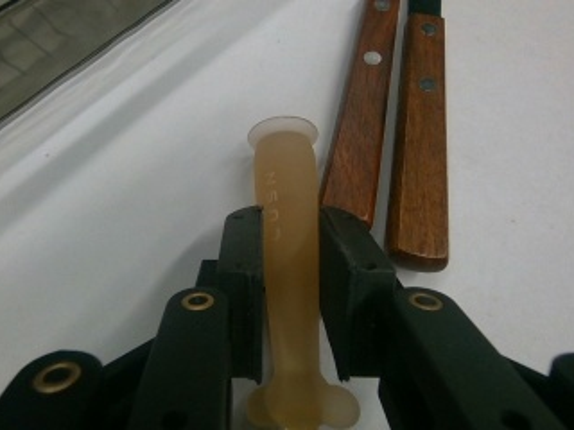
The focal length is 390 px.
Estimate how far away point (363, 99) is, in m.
0.12
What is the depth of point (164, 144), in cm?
12.9
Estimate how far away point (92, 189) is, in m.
0.12
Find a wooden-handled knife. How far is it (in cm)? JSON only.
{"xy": [417, 215], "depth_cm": 10.7}
